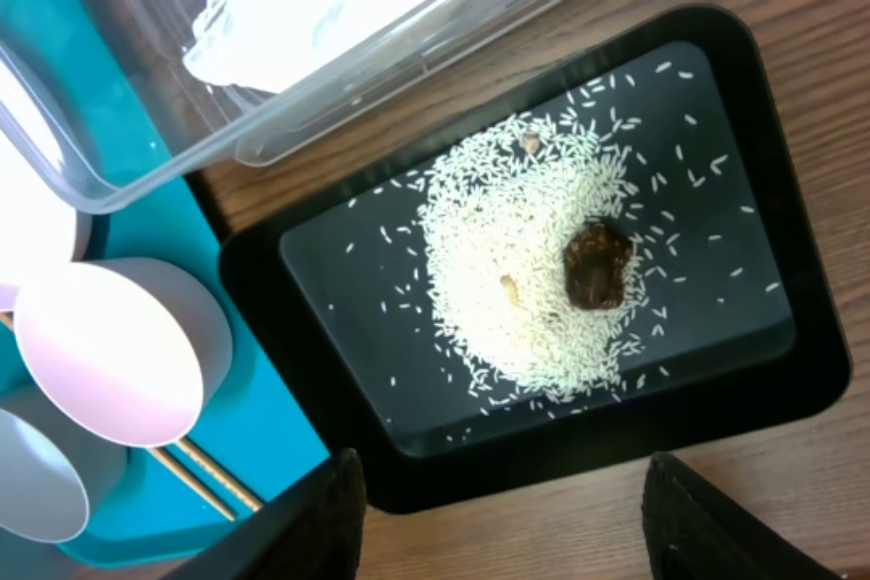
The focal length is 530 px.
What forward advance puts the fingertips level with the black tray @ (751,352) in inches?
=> 6.4 in
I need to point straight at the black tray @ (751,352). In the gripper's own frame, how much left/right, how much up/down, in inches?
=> right 5.1 in, then down 2.9 in
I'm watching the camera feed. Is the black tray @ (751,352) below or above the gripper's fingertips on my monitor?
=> above
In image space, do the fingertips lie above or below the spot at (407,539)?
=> above
